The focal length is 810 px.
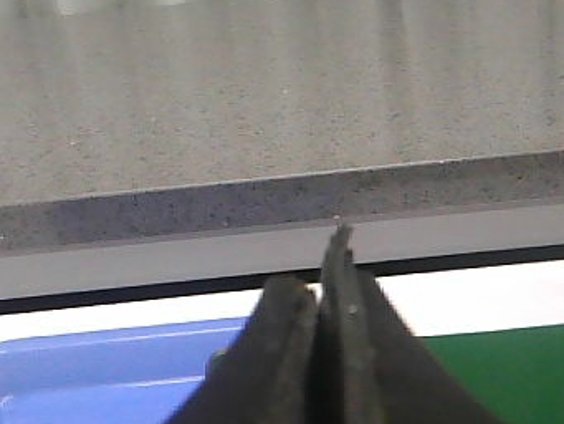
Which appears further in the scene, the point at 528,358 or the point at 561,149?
the point at 561,149

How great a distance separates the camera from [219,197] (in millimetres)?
613

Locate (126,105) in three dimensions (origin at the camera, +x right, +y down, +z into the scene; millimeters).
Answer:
(-152, -105, 796)

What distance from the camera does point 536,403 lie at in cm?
40.0

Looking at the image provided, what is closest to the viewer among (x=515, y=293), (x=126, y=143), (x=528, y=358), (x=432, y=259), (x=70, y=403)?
(x=528, y=358)

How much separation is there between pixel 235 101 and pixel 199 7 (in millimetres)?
429

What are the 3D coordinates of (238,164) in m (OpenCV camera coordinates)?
(-0.034, -0.037, 0.632)

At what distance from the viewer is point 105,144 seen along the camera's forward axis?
0.705m

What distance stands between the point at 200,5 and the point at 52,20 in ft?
0.714

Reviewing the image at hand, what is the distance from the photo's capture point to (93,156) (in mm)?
685

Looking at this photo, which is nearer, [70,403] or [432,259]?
[70,403]

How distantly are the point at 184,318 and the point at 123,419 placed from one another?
11.1 centimetres

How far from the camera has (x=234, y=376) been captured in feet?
0.302

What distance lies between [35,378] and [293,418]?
0.507 metres

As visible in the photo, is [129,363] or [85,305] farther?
[85,305]

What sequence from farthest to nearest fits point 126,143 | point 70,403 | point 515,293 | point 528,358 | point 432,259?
point 126,143
point 432,259
point 515,293
point 70,403
point 528,358

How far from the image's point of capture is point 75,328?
63.4 centimetres

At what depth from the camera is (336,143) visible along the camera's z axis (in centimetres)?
65.1

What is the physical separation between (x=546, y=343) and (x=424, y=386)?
0.377 meters

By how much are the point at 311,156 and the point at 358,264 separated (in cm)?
9.4

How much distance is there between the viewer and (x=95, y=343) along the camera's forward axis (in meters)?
0.556

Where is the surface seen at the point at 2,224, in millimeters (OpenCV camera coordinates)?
(-210, 8, 627)

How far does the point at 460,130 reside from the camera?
2.119 feet
